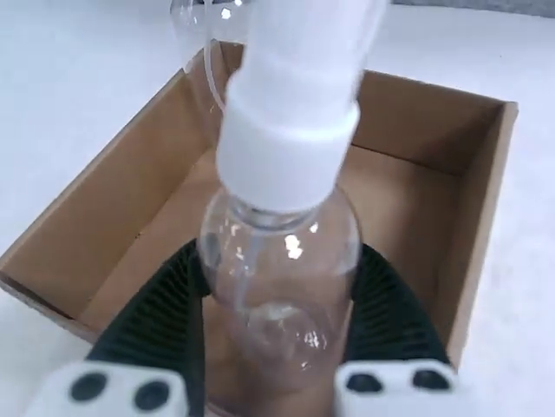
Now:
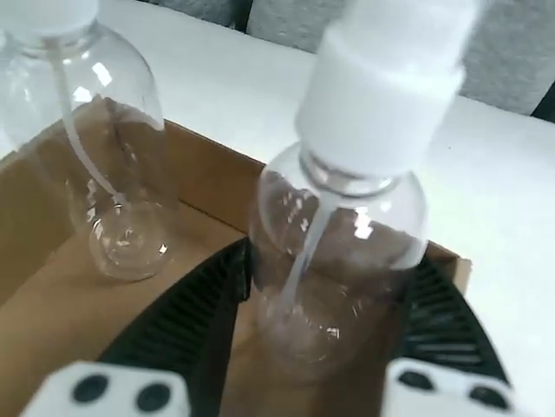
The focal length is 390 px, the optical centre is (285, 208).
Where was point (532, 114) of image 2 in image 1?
out of view
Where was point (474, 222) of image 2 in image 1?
[528, 113]
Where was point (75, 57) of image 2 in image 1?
out of view
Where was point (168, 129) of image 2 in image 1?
hidden
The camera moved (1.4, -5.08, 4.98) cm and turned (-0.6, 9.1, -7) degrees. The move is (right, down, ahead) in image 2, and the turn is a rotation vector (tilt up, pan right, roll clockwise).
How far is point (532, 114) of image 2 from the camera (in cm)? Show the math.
Match in image 1: out of view, so can't triangulate
Depth by eye ~ 25.9 cm
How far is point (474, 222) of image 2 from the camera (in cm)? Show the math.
Match in image 1: (528, 113)
Lens distortion: small
Without the rotation = (528, 113) rotated by (0.6, -9.1, 7) degrees = (459, 141)
Disparity in y = 141 - 222 = -81 px
Pixels from centre = 141 - 208 = -67 px
Depth = (focal length * move down - pixels from centre * move ahead) / disparity = (390 * (-5.08) - (-67) * 4.98) / (-81) = (-1981.2 - (-333.66)) / (-81) = -1647.54 / (-81) = 20.3 cm
